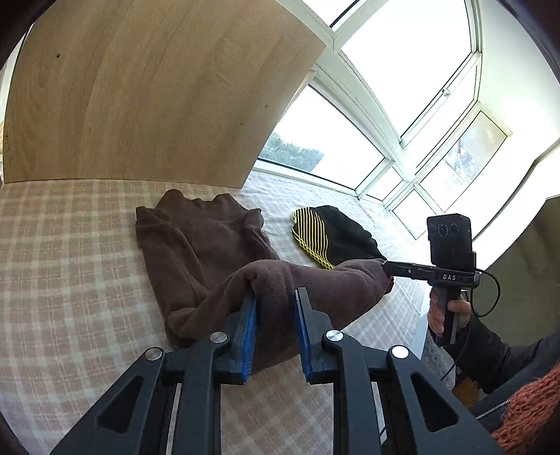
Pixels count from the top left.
Input: Point (337, 164) is it farther from camera than the brown fleece garment located at (203, 239)? Yes or no?
Output: Yes.
Input: Hey, which is nearer the camera, point (381, 322) or the wooden board located at (139, 87)?
Output: The wooden board located at (139, 87).
Input: What distance separates point (377, 113) from the camera (centimetres)?
Output: 74.6 cm.
Input: Which is further off, point (187, 231) or point (311, 280)?
Output: Point (187, 231).
Input: Would point (243, 404) be farther from the viewpoint than point (294, 377)? Yes or no?
Output: No.
